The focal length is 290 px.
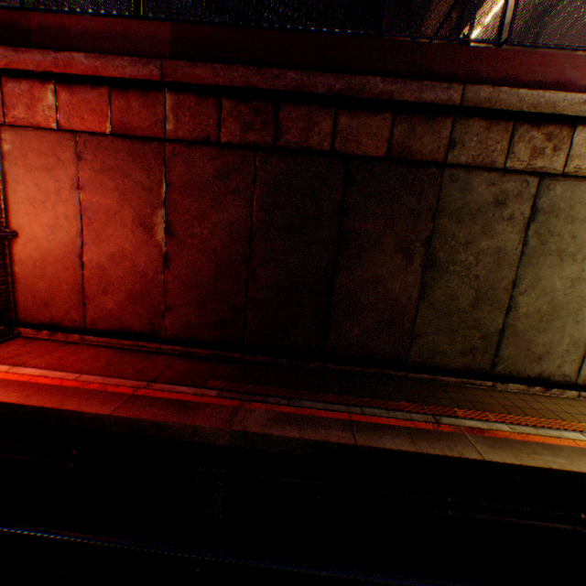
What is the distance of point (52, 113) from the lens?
640 centimetres

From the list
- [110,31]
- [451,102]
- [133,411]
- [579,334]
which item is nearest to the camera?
[133,411]

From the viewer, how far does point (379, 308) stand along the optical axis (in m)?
6.90

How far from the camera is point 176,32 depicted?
6145 millimetres

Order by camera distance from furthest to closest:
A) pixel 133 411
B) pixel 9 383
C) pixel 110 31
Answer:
pixel 110 31, pixel 9 383, pixel 133 411

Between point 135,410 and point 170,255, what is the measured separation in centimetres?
351

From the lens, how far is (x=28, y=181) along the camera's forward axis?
6.75 meters

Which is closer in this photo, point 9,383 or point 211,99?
point 9,383

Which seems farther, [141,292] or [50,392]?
[141,292]

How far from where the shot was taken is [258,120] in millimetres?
6203

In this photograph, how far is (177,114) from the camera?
20.6 ft

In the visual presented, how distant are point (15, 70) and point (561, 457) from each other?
1271 cm

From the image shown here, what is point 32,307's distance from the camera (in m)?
7.36

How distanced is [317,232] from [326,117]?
7.71ft

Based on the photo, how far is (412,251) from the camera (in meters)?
6.62

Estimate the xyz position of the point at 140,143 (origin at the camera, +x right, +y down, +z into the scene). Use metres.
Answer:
(-3.36, -3.30, 6.46)

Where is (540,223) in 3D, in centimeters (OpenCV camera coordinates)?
(537, -150, 635)

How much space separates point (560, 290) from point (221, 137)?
828 cm

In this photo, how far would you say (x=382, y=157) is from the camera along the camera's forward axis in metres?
6.22

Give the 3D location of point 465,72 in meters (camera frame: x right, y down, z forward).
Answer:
(3.54, -4.52, 6.01)

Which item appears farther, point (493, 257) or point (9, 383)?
point (493, 257)

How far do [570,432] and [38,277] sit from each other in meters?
12.0

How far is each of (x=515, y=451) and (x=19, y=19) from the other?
12.8m
